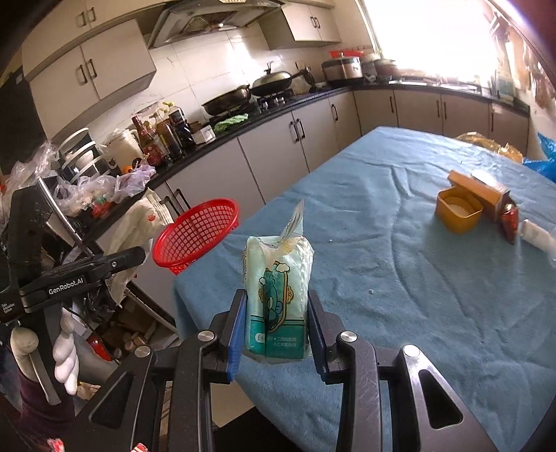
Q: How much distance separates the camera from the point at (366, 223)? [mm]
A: Roughly 281 mm.
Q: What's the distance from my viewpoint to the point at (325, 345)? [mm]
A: Roughly 70 mm.
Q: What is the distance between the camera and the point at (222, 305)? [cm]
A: Roughly 25.2 cm.
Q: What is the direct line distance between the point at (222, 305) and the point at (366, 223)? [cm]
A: Roughly 22.3 cm.
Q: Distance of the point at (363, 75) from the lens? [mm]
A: Roughly 1256 mm.
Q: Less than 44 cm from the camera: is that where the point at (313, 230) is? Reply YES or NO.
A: YES.
